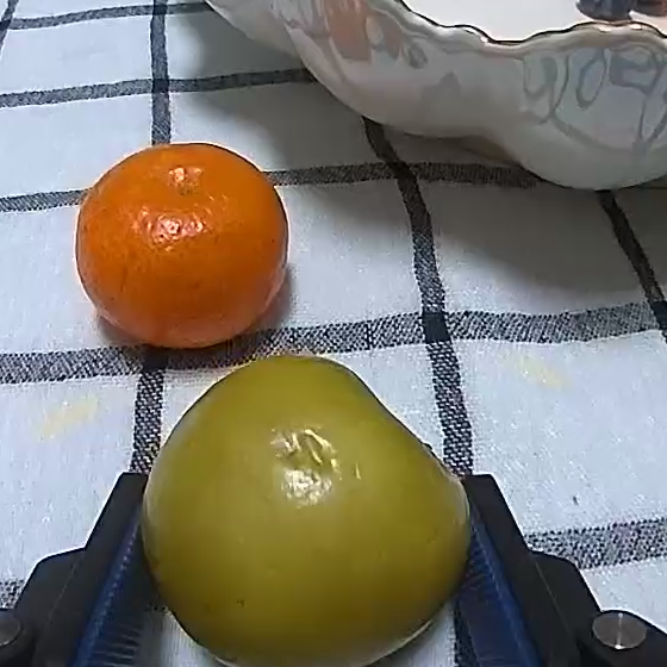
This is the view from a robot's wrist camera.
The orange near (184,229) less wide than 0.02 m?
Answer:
Nope
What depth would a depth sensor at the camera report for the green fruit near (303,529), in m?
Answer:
0.087
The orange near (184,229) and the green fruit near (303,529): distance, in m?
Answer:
0.070
